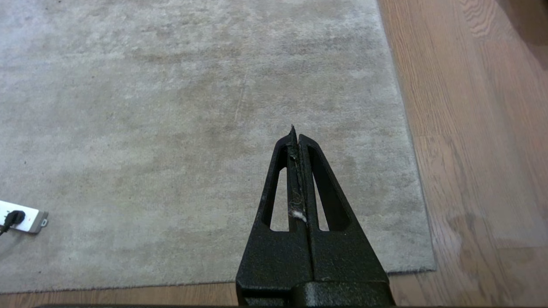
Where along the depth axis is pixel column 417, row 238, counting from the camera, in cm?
66.7 centimetres
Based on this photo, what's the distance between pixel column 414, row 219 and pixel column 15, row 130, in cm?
112.2 centimetres
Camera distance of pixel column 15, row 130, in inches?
32.2 inches
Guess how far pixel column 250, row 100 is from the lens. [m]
0.827 metres
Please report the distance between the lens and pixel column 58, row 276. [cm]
68.0 centimetres
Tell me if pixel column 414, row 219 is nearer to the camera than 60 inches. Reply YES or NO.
YES
